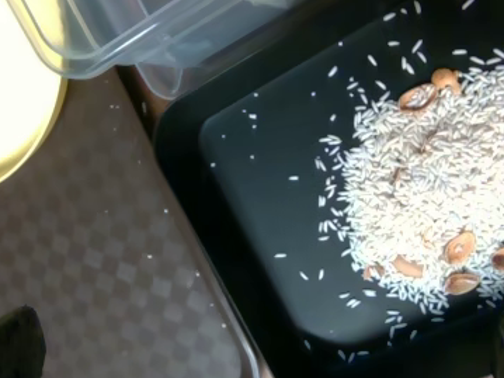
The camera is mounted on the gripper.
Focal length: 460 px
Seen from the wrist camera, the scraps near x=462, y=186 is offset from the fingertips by 10.5 centimetres right.
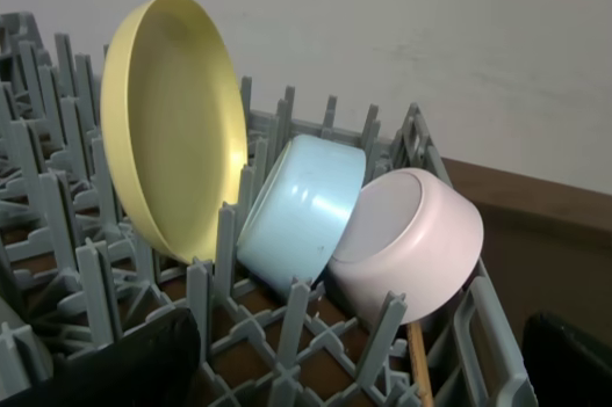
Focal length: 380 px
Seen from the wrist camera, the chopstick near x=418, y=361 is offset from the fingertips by 4.3 centimetres right.
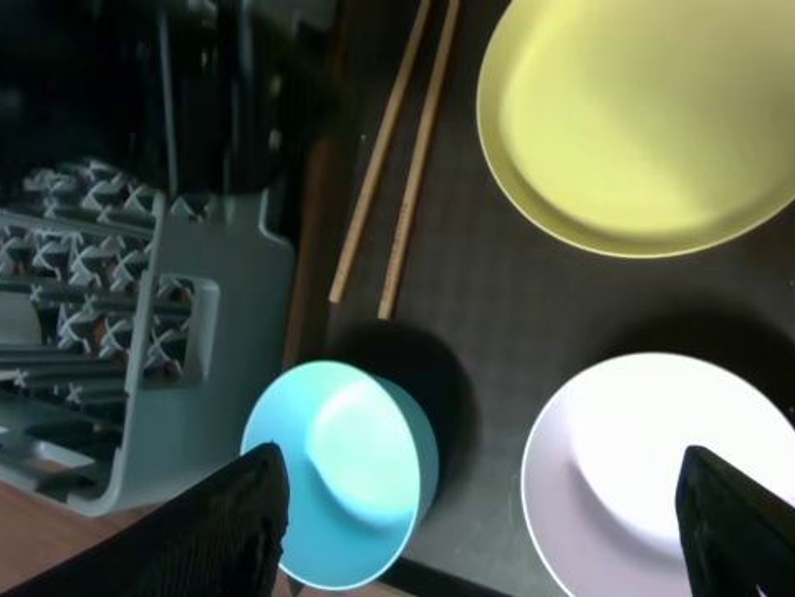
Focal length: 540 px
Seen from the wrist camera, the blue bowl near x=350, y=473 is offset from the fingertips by 7.9 centimetres left.
